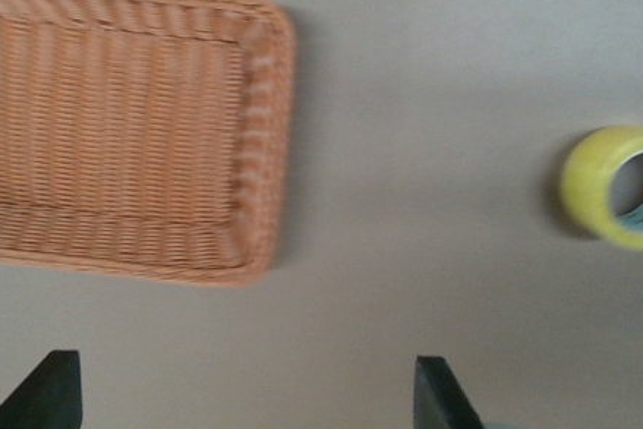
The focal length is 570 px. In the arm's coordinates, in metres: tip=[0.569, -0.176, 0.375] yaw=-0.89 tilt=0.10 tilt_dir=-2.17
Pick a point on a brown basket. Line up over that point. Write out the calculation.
Brown basket: pixel (63, 120)
Where the gripper would land: (260, 177)
Error right in the image ≈ -0.180 m
Error up in the image ≈ 0.046 m
Image right, in the arm's axes = (cos(yaw), sin(yaw)) = (cos(-0.89), sin(-0.89)) = (0.629, -0.777)
Image up, in the arm's axes = (-sin(yaw), cos(yaw)) = (0.777, 0.629)
Move = error right × image right + error up × image up = -0.180 × (0.629, -0.777) + 0.046 × (0.777, 0.629) = (-0.077, 0.169) m
Goal = tip + move = (0.569, -0.176) + (-0.077, 0.169) = (0.492, -0.007) m
Length of the move = √((-0.077)² + 0.169²) = 0.186 m
Lined up to begin with (within 0.02 m)? 0.186 ≥ 0.02, so no
